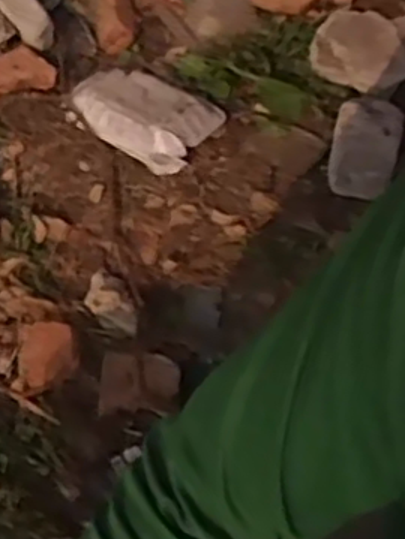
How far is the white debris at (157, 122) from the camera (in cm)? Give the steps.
Edges: (71, 90), (186, 163)
Real size: about 17.3 cm
Size in the image = sqrt((186 - 71)^2 + (163 - 90)^2) = 136 px
Focal length: about 890 px
Distance from the camera = focal length * real size / size in the image = 890 * 17.3 / 136 = 113.2 cm
